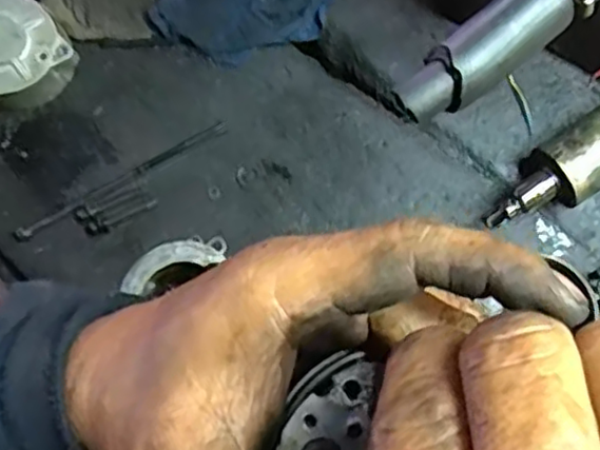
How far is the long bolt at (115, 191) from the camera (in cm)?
52.8
